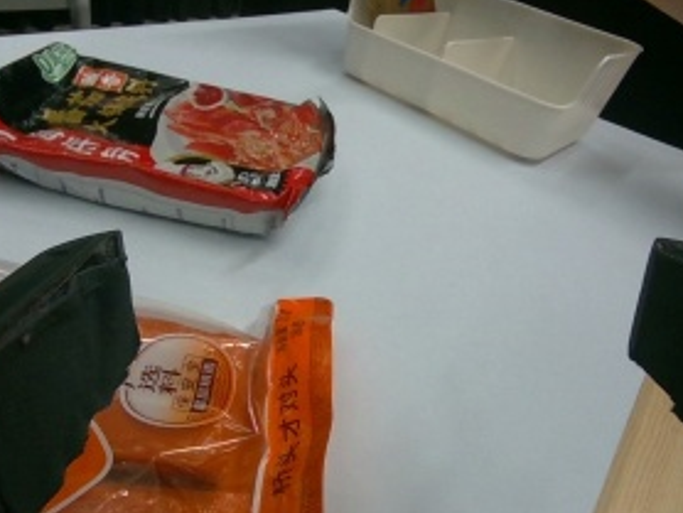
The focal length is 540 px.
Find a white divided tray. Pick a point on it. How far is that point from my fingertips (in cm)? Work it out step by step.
Where the fingertips would meet: pixel (377, 273), depth ≈ 11.4 cm
White divided tray: pixel (502, 67), depth ≈ 53.1 cm
Ahead = object depth - fingertip depth = 53.1 - 11.4 = 41.7 cm
Right of the fingertips ≈ 16.0 cm
Down from the fingertips ≈ -17.9 cm
Distance = √(ahead² + right² + down²) = √(41.7² + 16.0² + (-17.9)²) = 48.1 cm
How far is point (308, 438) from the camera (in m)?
0.162
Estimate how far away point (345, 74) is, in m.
0.514
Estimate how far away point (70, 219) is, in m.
0.258
